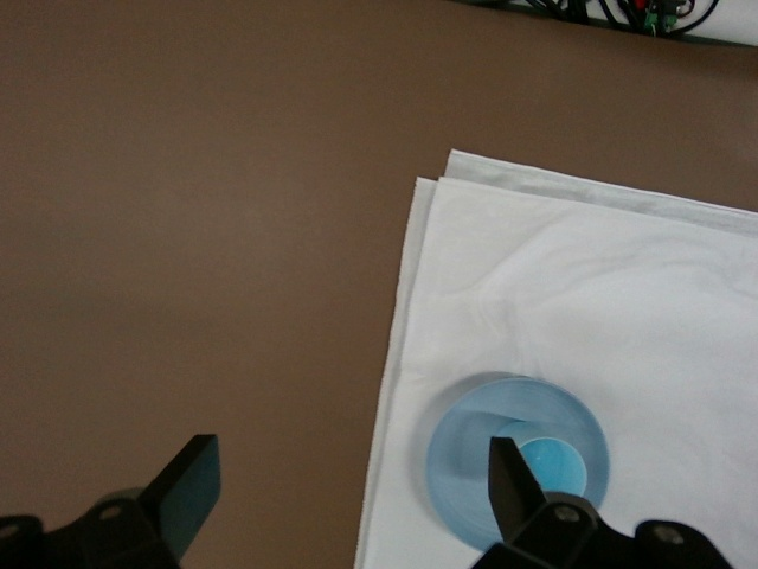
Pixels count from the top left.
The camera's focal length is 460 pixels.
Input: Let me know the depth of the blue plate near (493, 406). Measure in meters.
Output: 0.491
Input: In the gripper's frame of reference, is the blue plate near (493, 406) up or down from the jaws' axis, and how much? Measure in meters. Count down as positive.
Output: 0.091
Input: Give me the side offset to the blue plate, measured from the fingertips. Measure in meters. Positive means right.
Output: 0.128
